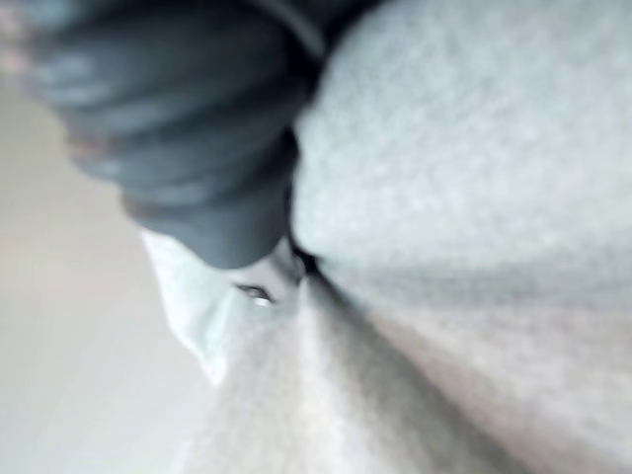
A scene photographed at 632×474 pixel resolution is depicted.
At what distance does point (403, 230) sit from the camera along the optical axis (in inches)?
2.40

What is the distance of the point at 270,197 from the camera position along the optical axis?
0.060 meters

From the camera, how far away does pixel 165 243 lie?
0.282 ft

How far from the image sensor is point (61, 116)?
0.157 feet

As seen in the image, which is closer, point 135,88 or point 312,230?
point 135,88

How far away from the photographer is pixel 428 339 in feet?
0.210

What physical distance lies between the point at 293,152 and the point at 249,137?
0.016 metres

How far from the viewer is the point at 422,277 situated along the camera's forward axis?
6.5 centimetres

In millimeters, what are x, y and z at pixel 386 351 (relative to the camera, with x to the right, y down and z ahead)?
(18, 24, 69)

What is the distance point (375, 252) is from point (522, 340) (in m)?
0.031

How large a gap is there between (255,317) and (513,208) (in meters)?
0.067

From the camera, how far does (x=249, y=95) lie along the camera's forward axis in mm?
49

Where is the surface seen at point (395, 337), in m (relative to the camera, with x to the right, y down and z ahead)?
(0.021, 0.021, 0.069)

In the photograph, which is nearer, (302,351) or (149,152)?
(149,152)

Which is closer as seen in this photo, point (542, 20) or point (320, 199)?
point (542, 20)

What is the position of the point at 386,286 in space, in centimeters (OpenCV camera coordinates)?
(1.9, 0.9, 7.0)

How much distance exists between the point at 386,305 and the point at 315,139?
41 mm

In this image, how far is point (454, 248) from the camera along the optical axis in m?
0.057

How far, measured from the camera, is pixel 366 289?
74 mm

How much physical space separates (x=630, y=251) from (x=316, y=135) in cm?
5.6

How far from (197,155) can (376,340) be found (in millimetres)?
55
